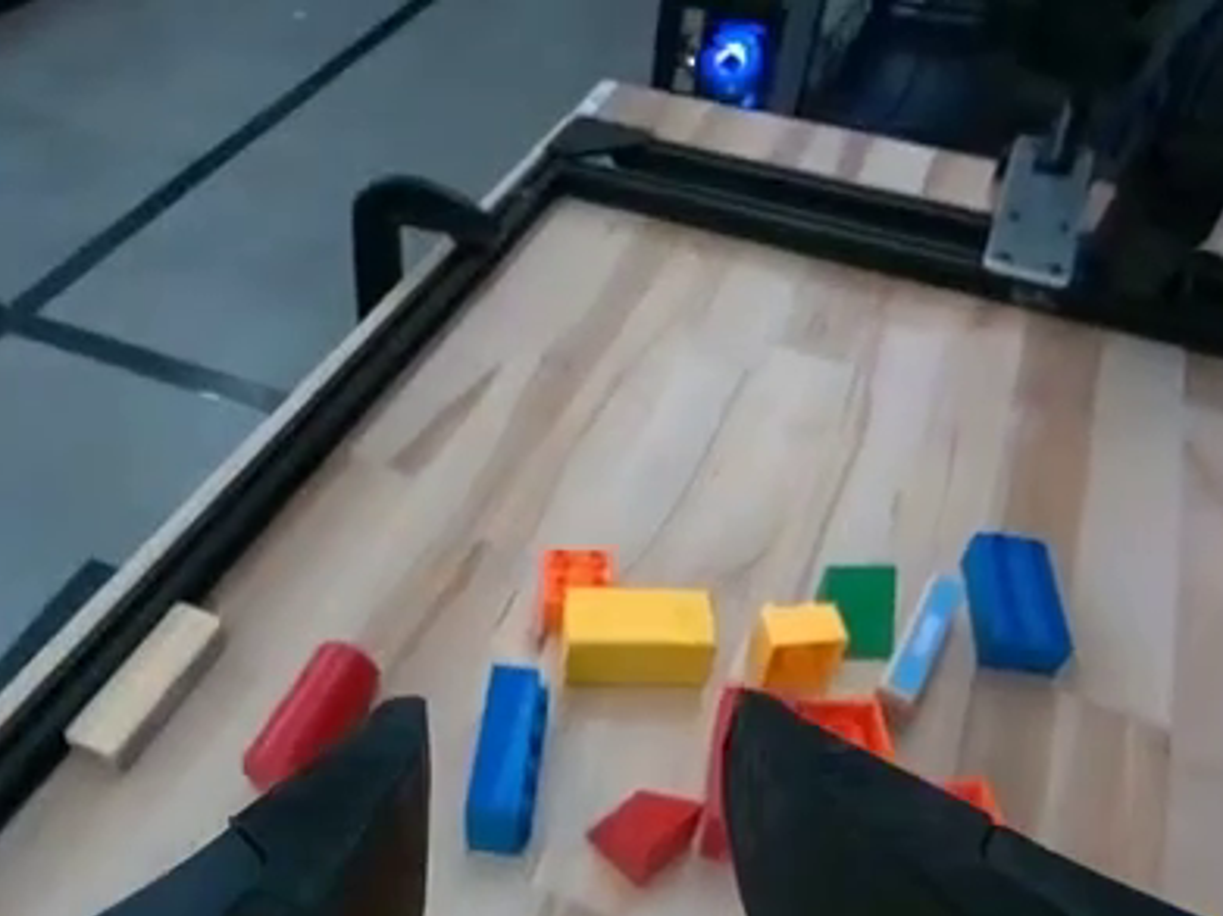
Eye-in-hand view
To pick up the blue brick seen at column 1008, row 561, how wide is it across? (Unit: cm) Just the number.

3.6

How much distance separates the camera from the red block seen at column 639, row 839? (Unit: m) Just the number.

0.370

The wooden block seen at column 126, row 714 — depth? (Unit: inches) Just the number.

15.9

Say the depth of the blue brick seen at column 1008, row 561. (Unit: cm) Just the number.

45.4

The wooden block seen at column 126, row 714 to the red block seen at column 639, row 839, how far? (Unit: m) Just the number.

0.206

